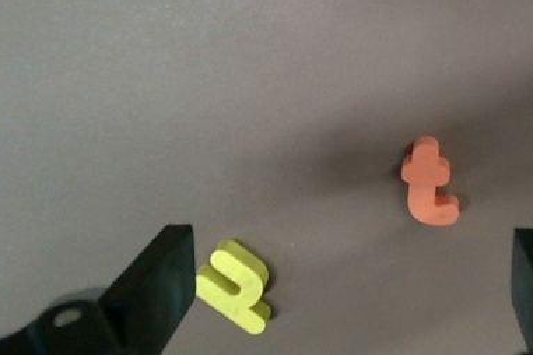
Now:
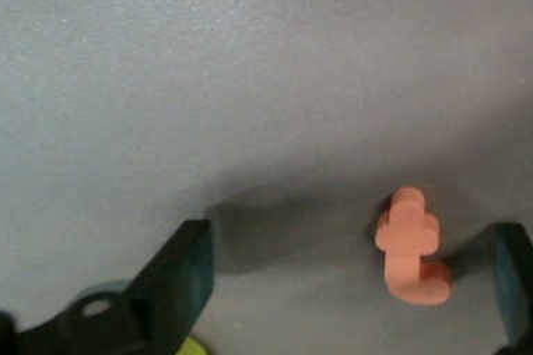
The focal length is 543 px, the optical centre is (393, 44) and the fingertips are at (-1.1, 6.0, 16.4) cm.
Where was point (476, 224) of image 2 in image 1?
[479, 164]
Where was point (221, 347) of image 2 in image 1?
[278, 263]
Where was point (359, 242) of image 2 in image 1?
[388, 175]
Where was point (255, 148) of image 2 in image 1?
[309, 105]
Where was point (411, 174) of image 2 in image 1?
[430, 125]
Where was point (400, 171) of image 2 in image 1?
[421, 123]
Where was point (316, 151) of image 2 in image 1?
[356, 107]
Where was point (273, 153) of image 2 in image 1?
[323, 108]
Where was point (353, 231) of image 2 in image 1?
[383, 167]
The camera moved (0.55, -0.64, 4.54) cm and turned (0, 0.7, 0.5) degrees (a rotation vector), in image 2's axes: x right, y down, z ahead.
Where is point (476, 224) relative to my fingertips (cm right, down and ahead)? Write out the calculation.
In image 1: (479, 164)
Lens distortion: small
Corrected for the turn = (479, 164) rotated by (0, -0.7, -0.5) degrees = (473, 163)
Disparity in y = 163 − 224 = -61 px
Pixels from centre = 163 − 44 = 119 px
Depth = (focal length × move down − pixels from centre × move ahead) / disparity = (543 × (-0.64) − 119 × 4.54) / (-61) = (-347.52 − 540.26) / (-61) = -887.78 / (-61) = 14.6 cm
Right of the camera = (x − centre x) × depth / focal length = (476 − 393) × 14.6 / 543 = 2.2 cm
Down from the camera = (y − centre y) × depth / focal length = (224 − 44) × 14.6 / 543 = 4.8 cm
Offset = (right, down, depth) − fingertips = (2.2, 4.8, 14.6) − (-1.1, 6.0, 16.4) = (3.3, -1.2, -1.8) cm
If I closed now, would that point be between the fingertips? maybe
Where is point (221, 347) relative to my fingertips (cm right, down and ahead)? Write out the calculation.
In image 1: (278, 263)
Lens distortion: small
Corrected for the turn = (278, 263) rotated by (0, -0.7, -0.5) degrees = (273, 265)
Disparity in y = 265 − 347 = -82 px
Pixels from centre = 265 − 44 = 221 px
Depth = (focal length × move down − pixels from centre × move ahead) / disparity = (543 × (-0.64) − 221 × 4.54) / (-82) = (-347.52 − 1003.34) / (-82) = -1350.86 / (-82) = 16.5 cm
Right of the camera = (x − centre x) × depth / focal length = (221 − 393) × 16.5 / 543 = -5.2 cm
Down from the camera = (y − centre y) × depth / focal length = (347 − 44) × 16.5 / 543 = 9.2 cm
Offset = (right, down, depth) − fingertips = (-5.2, 9.2, 16.5) − (-1.1, 6.0, 16.4) = (-4.1, 3.2, 0.1) cm
If I closed now, would that point be between the fingertips? no
